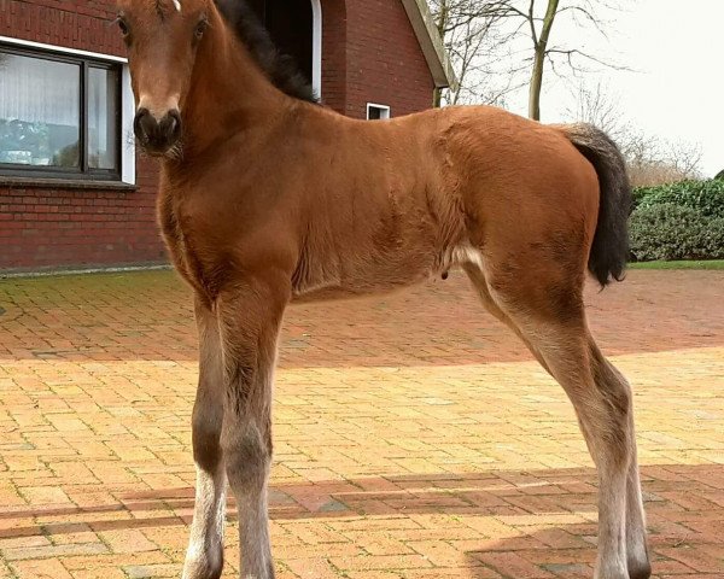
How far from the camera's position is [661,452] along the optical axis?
20.3 ft

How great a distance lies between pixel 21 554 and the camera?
4.14 meters

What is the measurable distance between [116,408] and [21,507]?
7.41 ft

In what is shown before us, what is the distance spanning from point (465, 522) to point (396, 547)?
50 centimetres

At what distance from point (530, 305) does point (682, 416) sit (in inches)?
156

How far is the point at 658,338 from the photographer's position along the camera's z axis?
37.8ft

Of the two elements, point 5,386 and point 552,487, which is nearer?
point 552,487

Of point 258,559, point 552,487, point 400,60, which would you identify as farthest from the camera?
point 400,60

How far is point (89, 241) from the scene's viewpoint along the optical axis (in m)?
15.8

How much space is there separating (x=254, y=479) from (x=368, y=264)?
92 cm

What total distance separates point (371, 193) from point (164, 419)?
11.5ft

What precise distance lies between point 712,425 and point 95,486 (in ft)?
14.1

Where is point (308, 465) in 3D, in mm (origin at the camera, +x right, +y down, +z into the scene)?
(-311, 1017, 5719)

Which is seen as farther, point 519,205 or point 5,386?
point 5,386

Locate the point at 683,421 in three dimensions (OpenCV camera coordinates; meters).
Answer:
(2.31, 0.95, 7.11)

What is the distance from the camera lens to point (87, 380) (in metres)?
7.93

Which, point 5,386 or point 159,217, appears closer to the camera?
point 159,217

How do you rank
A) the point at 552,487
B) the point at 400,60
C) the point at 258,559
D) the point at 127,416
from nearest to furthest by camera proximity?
the point at 258,559 < the point at 552,487 < the point at 127,416 < the point at 400,60

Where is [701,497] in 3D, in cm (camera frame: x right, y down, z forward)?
(179, 109, 519)

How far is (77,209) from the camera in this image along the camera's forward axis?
15.5 meters

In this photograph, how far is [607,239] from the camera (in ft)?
13.6

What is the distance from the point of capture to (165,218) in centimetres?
372

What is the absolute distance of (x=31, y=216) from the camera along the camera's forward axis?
48.9ft
